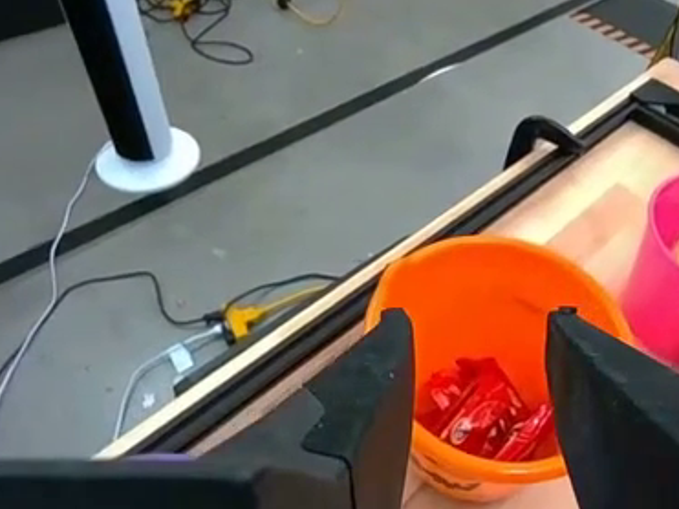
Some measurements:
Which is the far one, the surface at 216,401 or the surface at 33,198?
The surface at 33,198
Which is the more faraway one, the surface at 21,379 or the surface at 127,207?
The surface at 127,207
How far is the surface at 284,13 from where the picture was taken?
About 2.53 m
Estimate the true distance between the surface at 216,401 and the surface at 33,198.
About 1.60 m
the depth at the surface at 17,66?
About 2.26 m
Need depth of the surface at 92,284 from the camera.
About 1.62 m
